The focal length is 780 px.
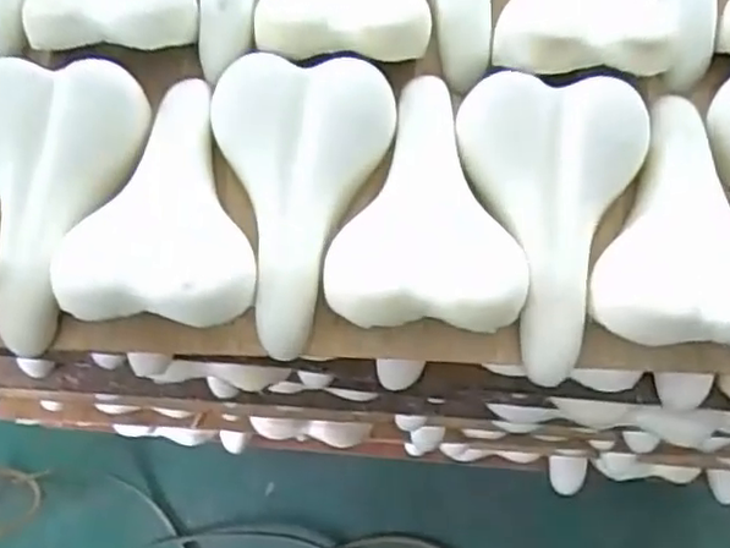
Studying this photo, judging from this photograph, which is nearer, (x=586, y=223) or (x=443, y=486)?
(x=586, y=223)

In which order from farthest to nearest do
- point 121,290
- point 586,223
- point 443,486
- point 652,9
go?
point 443,486 > point 652,9 > point 586,223 > point 121,290

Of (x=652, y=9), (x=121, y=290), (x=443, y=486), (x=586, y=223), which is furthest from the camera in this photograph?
(x=443, y=486)

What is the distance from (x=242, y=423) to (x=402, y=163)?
49.3 centimetres

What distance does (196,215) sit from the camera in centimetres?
64.5

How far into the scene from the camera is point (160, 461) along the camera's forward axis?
1338 millimetres

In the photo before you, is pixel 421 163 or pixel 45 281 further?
pixel 421 163

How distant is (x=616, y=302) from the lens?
64.0 cm

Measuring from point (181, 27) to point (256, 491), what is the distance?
0.861 m

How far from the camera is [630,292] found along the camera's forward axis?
644 mm

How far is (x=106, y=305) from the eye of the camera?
1.974ft

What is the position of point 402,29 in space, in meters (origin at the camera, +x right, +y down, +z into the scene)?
(0.036, -0.231, 0.739)

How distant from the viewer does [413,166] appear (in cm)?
69.0

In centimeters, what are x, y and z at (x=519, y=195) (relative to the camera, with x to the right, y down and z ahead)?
(13.2, -6.8, 67.5)

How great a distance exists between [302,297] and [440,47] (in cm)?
30.5

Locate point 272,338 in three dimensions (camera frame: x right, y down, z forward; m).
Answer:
(-0.078, 0.054, 0.647)

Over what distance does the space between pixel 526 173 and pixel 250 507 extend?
35.00 inches

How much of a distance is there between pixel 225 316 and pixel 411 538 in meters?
0.853

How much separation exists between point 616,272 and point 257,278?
0.973 ft

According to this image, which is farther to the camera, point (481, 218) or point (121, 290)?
point (481, 218)

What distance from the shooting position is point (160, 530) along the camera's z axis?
51.27 inches

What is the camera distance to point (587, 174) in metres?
0.664

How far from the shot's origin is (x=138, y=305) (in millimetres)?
597
